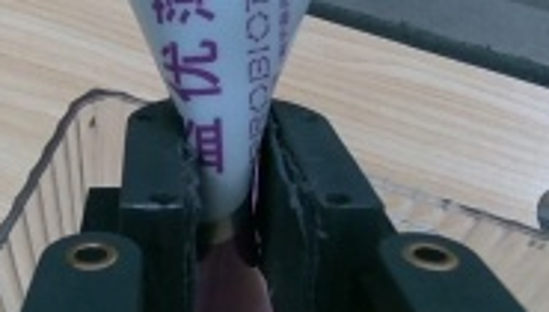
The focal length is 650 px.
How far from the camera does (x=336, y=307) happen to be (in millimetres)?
81

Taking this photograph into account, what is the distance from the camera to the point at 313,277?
0.079 metres

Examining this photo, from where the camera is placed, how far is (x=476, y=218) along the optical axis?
135mm

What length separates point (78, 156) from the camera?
12.8 centimetres

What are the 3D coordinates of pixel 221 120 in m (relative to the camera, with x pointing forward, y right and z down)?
(0.086, -0.007, -0.005)

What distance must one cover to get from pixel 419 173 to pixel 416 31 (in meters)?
1.090

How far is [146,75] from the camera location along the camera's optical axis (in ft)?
0.979

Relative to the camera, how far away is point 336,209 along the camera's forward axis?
3.02 inches

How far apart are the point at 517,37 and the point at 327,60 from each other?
116.9cm

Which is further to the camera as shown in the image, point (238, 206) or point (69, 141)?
point (69, 141)

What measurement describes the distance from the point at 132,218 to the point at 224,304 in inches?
1.11

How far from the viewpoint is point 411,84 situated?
13.09 inches

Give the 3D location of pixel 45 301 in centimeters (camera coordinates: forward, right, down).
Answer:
(6.1, -2.2, 1.4)

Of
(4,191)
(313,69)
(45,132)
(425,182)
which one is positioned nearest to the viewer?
(4,191)

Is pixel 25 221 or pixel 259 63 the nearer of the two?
pixel 259 63

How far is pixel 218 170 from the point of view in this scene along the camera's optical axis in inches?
3.56

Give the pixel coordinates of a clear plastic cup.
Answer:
[28, 215]
